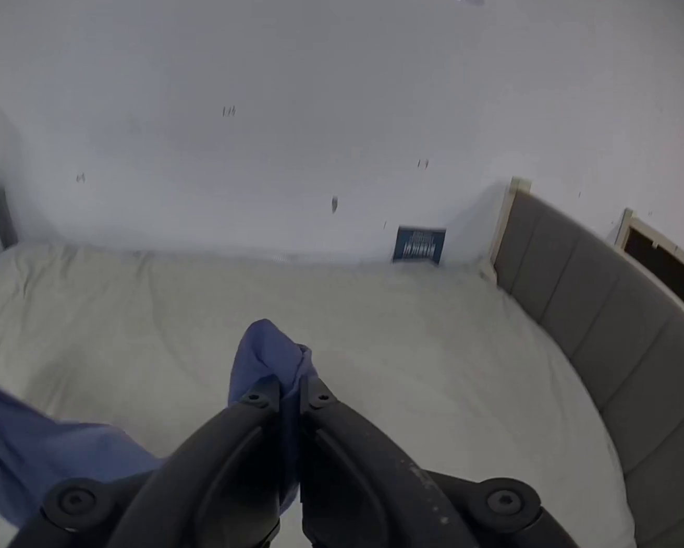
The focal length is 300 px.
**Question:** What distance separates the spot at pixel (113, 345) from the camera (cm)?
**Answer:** Around 51.1 cm

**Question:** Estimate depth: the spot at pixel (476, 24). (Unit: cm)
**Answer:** Around 66.1 cm

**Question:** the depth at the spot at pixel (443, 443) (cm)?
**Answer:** Around 44.8 cm

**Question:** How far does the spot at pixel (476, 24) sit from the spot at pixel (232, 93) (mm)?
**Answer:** Around 822 mm

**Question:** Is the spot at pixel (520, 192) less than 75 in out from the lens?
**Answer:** Yes

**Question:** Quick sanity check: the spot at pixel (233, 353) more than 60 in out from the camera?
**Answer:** No

